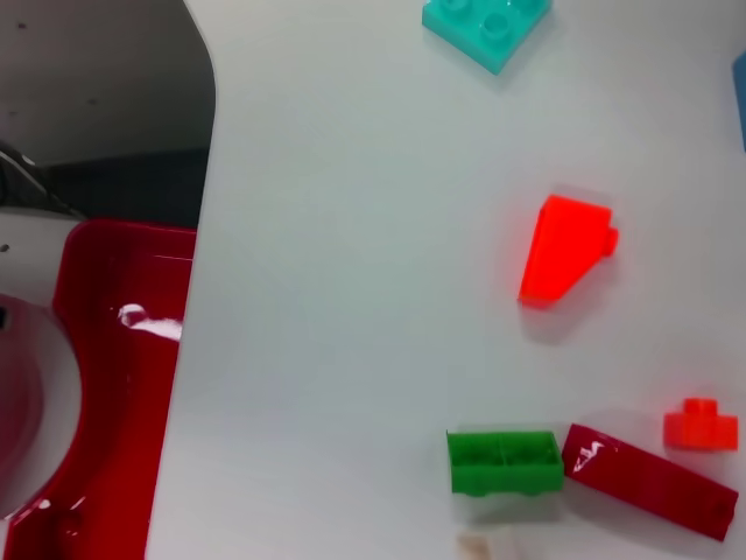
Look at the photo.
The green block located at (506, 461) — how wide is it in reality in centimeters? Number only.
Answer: 1.7
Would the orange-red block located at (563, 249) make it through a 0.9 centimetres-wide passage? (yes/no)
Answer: No.
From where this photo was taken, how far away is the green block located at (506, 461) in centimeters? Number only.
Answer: 19.8
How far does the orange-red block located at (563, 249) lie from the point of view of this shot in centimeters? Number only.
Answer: 20.7
